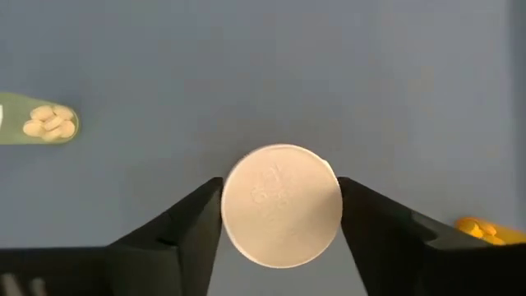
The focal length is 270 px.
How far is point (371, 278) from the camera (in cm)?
8.1
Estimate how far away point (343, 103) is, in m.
0.164
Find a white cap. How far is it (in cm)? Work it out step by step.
Position in the image: (282, 205)
Edge pixels: (282, 144), (282, 268)
Span in the image = 268 - 144 = 124 px
Actual span ≈ 4.3 cm
Distance = focal length · actual span / span in the image = 270 · 4.3 / 124 = 9.4 cm
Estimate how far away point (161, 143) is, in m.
0.156
